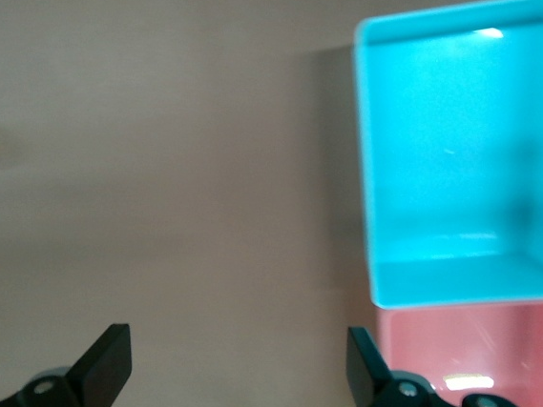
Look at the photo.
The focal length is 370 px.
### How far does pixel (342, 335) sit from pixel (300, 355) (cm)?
About 7.7 cm apart.

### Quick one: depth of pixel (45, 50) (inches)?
Pixel (45, 50) sits about 19.1 in away.

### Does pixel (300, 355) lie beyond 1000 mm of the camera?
No

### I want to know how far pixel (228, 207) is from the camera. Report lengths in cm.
Approximately 53.0 cm.

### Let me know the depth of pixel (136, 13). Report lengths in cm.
Approximately 46.4 cm.

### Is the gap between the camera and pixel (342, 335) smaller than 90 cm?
Yes

